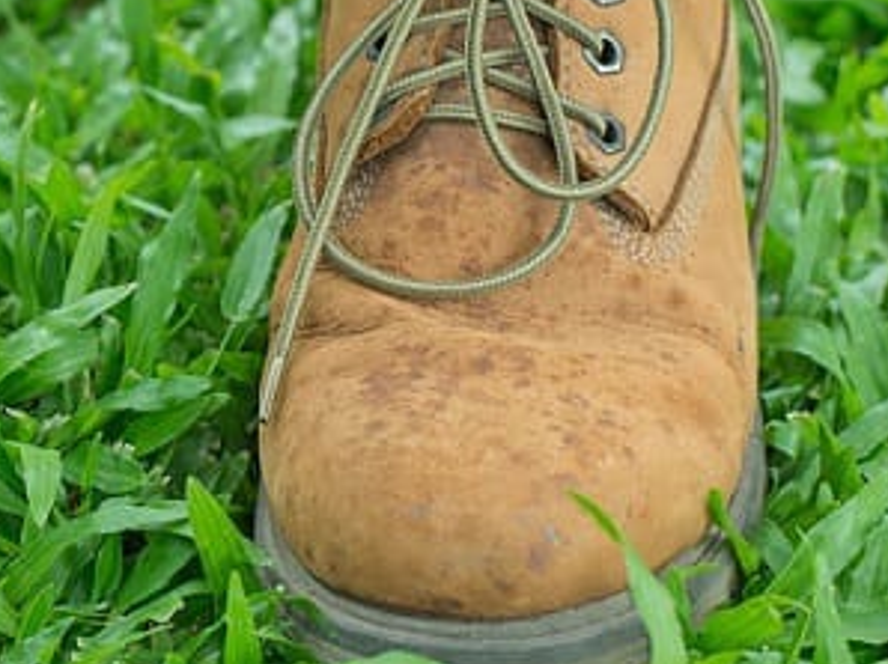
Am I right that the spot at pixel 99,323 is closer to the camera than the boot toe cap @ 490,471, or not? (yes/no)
No.
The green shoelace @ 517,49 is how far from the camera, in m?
0.737 m.
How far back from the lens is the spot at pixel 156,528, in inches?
29.2 in.
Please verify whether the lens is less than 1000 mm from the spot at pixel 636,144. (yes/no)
Yes.
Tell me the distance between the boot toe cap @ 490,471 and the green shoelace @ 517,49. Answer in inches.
4.2 in.
